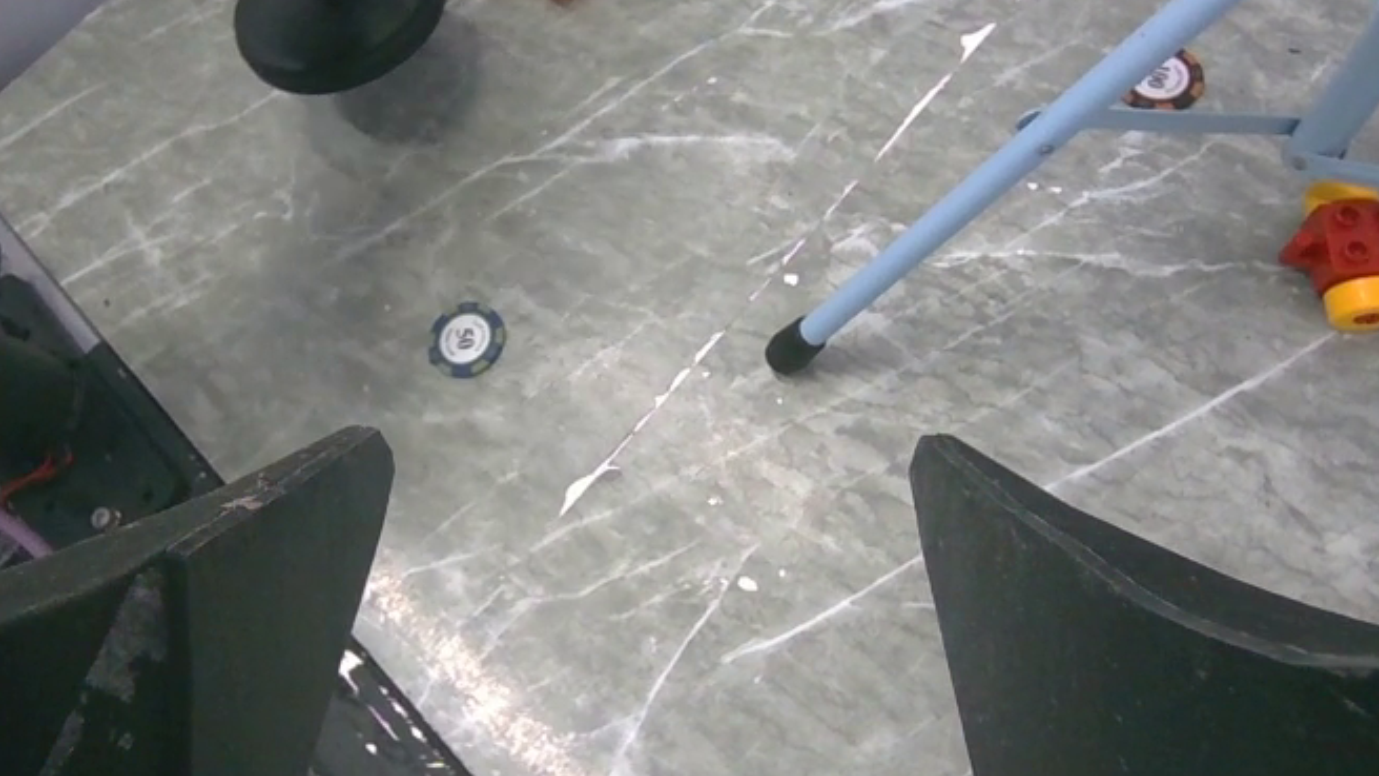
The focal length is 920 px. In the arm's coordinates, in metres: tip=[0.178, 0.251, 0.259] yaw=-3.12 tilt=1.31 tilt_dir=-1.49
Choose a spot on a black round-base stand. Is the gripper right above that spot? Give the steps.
Black round-base stand: pixel (343, 1)
Spot straight below the gripper: (800, 631)
Offset right in the image ≈ -0.215 m
Offset up in the image ≈ 0.312 m
Image right, in the arm's axes = (cos(yaw), sin(yaw)) = (cos(-3.12), sin(-3.12)) = (-1.000, -0.022)
Image up, in the arm's axes = (-sin(yaw), cos(yaw)) = (0.022, -1.000)
Move = offset right × image right + offset up × image up = -0.215 × (-1.000, -0.022) + 0.312 × (0.022, -1.000) = (0.222, -0.307) m
New position = tip + move = (0.178, 0.251) + (0.222, -0.307) = (0.400, -0.056) m
Length of the move = √(0.222² + (-0.307)²) = 0.379 m
Lined up (within 0.02 m)? 0.379 ≥ 0.02, so no
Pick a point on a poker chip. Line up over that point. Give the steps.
Poker chip: pixel (467, 348)
Spot straight below the gripper: (800, 631)
Offset right in the image ≈ -0.157 m
Offset up in the image ≈ 0.136 m
Image right, in the arm's axes = (cos(yaw), sin(yaw)) = (cos(-3.12), sin(-3.12)) = (-1.000, -0.022)
Image up, in the arm's axes = (-sin(yaw), cos(yaw)) = (0.022, -1.000)
Move = offset right × image right + offset up × image up = -0.157 × (-1.000, -0.022) + 0.136 × (0.022, -1.000) = (0.160, -0.133) m
New position = tip + move = (0.178, 0.251) + (0.160, -0.133) = (0.338, 0.118) m
Length of the move = √(0.160² + (-0.133)²) = 0.208 m
Lined up to begin with (within 0.02 m)? 0.208 ≥ 0.02, so no
